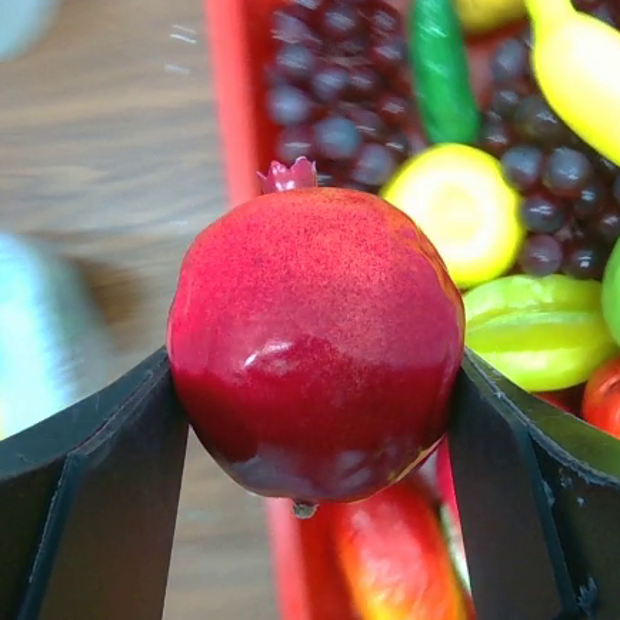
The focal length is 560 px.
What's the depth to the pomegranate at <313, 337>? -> 4.2 inches.
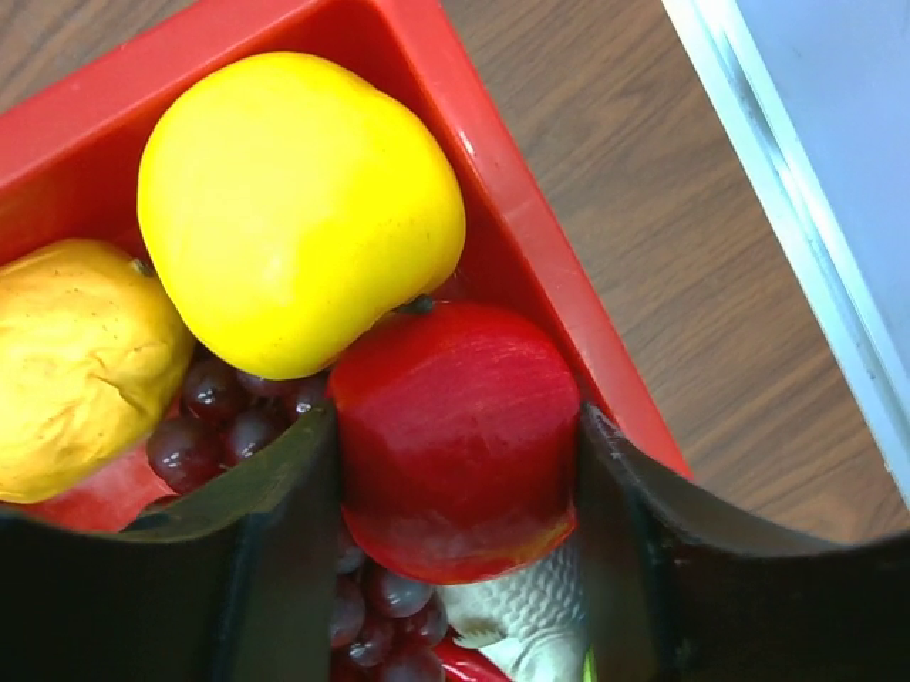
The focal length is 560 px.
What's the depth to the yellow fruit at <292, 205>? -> 4.5 inches.
